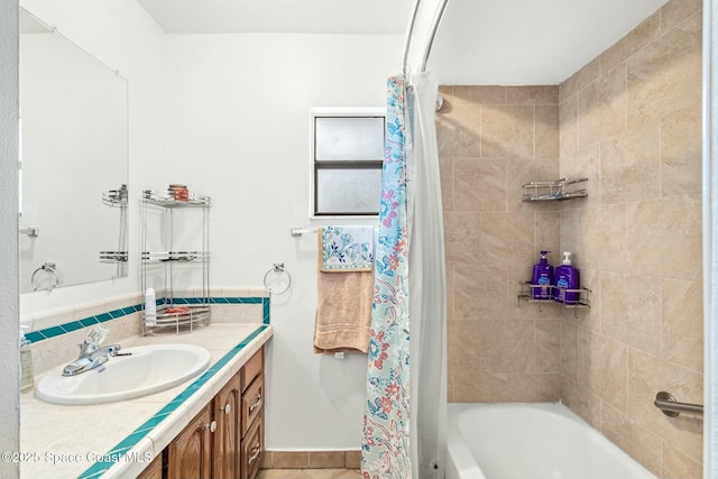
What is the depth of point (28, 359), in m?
1.03
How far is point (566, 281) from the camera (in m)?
1.67
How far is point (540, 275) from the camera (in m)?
1.75
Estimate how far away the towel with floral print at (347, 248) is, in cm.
182.1
